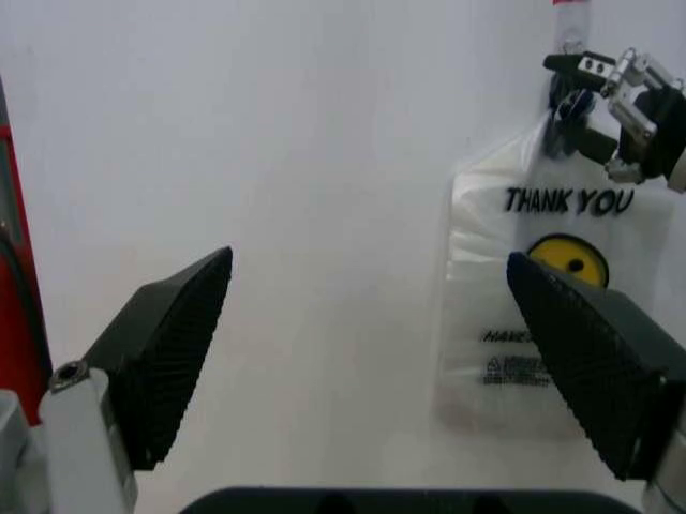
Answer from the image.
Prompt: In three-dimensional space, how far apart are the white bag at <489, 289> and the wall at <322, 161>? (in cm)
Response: About 27.1cm.

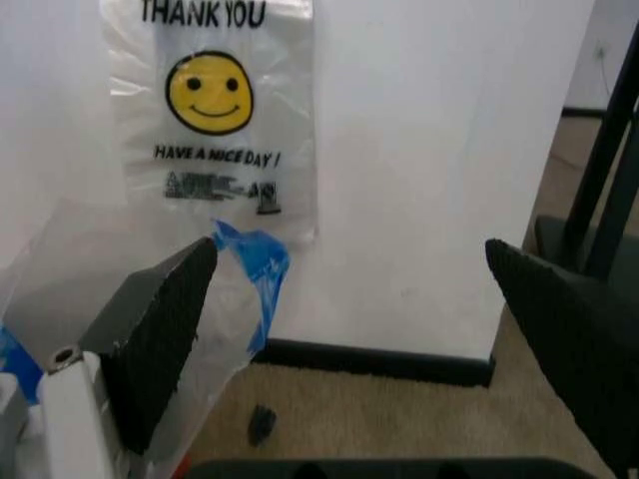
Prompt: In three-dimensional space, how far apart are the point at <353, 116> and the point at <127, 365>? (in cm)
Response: About 45.6cm.

